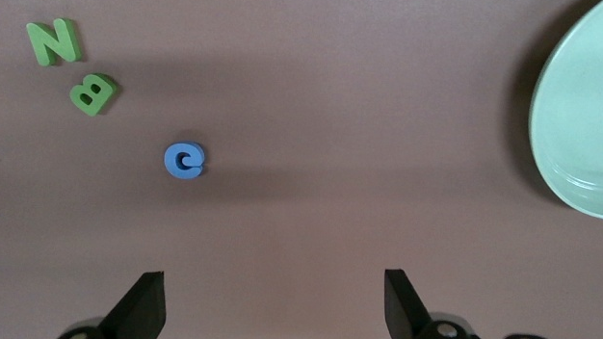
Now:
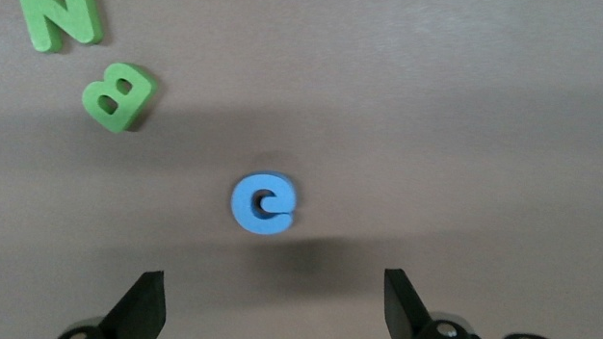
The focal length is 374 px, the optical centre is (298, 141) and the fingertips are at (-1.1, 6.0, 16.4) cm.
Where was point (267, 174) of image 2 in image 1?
[185, 143]
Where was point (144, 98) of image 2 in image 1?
[108, 96]
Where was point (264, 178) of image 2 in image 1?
[183, 146]
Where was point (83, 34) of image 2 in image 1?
[69, 56]
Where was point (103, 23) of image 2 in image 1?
[81, 48]
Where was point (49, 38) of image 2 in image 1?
[48, 57]
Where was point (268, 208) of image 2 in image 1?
[186, 163]
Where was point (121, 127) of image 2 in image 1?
[95, 112]
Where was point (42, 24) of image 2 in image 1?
[43, 49]
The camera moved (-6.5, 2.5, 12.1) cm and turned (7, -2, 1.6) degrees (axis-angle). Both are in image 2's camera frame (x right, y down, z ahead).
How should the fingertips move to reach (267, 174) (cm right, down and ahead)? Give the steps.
Match in image 1: (185, 143)
Lens distortion: small
Without the rotation = (185, 143) rotated by (-7, 2, -1.6) degrees = (199, 192)
Parallax in x = 199 − 267 = -68 px
Pixels from centre = 199 − 298 = -99 px
Depth = (focal length × move right − pixels from centre × move ahead) ÷ parallax = (374 × (-6.5) − (-99) × 12.1) ÷ (-68) = (-2431 − (-1197.9)) ÷ (-68) = -1233.1 ÷ (-68) = 18.1 cm
Right of the camera = (x − centre x) × depth ÷ focal length = (267 − 298) × 18.1 ÷ 374 = -1.5 cm
Down from the camera = (y − centre y) × depth ÷ focal length = (174 − 141) × 18.1 ÷ 374 = 1.6 cm
Offset = (right, down, depth) − fingertips = (-1.5, 1.6, 18.1) − (-1.1, 6.0, 16.4) = (-0.4, -4.4, 1.7) cm
If I closed now, would that point be between the fingertips? no
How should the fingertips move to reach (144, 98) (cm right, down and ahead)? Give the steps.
Match in image 1: (108, 96)
Lens distortion: small
Without the rotation = (108, 96) rotated by (-7, 2, -1.6) degrees = (125, 147)
Parallax in y = 147 − 98 = 49 px
Pixels from centre = 147 − 141 = 6 px
Depth = (focal length × move down − pixels from centre × move ahead) ÷ parallax = (374 × 2.5 − 6 × 12.1) ÷ 49 = (935 − 72.6) ÷ 49 = 862.4 ÷ 49 = 17.6 cm
Right of the camera = (x − centre x) × depth ÷ focal length = (144 − 298) × 17.6 ÷ 374 = -7.2 cm
Down from the camera = (y − centre y) × depth ÷ focal length = (98 − 141) × 17.6 ÷ 374 = -2.0 cm
Offset = (right, down, depth) − fingertips = (-7.2, -2.0, 17.6) − (-1.1, 6.0, 16.4) = (-6.1, -8.0, 1.2) cm
If I closed now, would that point be between the fingertips? no
